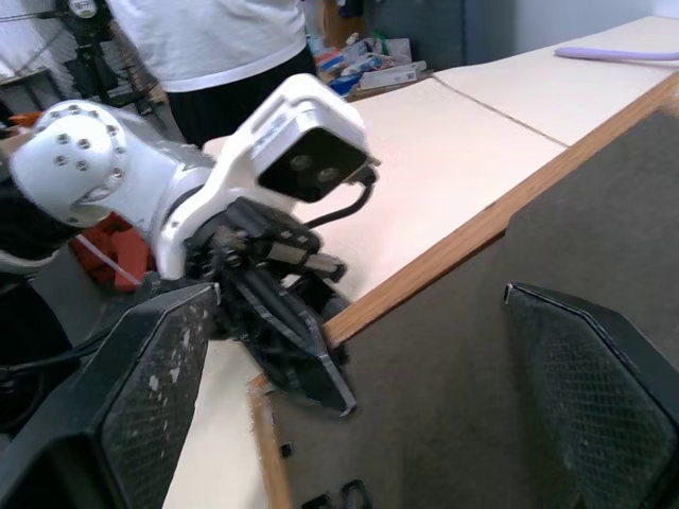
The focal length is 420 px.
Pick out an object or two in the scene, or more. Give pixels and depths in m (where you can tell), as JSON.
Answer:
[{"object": "dark back board", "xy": [508, 361], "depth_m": 0.109}, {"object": "white shirt", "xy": [213, 37]}]

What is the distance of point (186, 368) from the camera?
81mm

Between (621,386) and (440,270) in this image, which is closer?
(621,386)

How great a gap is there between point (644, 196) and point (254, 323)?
122 mm

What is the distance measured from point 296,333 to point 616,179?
10.2cm

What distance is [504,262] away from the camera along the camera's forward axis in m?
0.117

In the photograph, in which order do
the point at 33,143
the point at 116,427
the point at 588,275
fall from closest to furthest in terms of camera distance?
the point at 116,427 < the point at 588,275 < the point at 33,143

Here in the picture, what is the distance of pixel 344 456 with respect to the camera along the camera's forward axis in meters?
0.125

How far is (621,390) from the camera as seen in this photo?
0.065m

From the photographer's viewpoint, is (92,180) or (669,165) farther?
(92,180)

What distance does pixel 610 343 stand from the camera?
0.068 meters

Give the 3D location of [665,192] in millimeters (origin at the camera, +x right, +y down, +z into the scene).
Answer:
(84, -16, 105)

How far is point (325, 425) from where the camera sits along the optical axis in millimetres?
130

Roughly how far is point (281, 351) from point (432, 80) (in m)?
0.732

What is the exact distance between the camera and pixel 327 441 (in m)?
0.128

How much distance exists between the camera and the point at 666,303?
9.8 cm

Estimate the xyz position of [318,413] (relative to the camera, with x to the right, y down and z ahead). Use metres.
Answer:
(-0.005, 0.050, 0.131)

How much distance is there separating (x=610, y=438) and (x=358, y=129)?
0.489 ft
